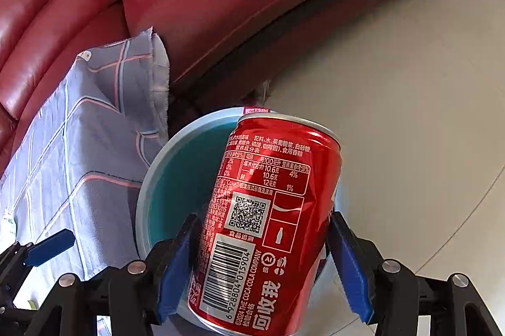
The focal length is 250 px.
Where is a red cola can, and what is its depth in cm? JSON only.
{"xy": [267, 221], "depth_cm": 9.2}
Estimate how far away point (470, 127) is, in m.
0.542
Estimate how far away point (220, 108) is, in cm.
64.5
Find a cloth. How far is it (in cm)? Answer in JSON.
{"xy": [78, 169], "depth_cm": 25.8}
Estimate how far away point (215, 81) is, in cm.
55.0
